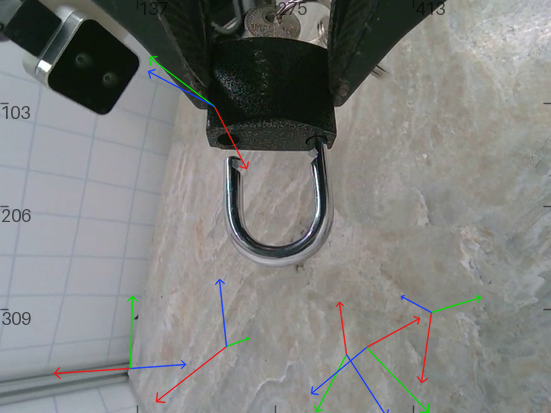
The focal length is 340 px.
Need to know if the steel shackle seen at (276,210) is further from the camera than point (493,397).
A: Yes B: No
A: Yes

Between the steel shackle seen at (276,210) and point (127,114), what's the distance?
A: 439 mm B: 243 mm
A: 439 mm

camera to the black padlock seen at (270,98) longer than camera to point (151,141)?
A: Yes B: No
B: No

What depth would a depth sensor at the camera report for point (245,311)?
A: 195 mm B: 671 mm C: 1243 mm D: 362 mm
D: 362 mm

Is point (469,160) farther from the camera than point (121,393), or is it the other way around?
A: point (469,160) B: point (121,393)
B: point (121,393)

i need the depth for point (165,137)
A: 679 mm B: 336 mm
A: 679 mm

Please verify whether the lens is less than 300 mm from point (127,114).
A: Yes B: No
B: No

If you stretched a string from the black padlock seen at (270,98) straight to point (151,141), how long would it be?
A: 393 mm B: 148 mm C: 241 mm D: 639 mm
D: 639 mm

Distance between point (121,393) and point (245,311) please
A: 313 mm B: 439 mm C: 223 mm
B: 439 mm

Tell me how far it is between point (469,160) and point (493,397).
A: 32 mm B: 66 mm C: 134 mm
C: 134 mm

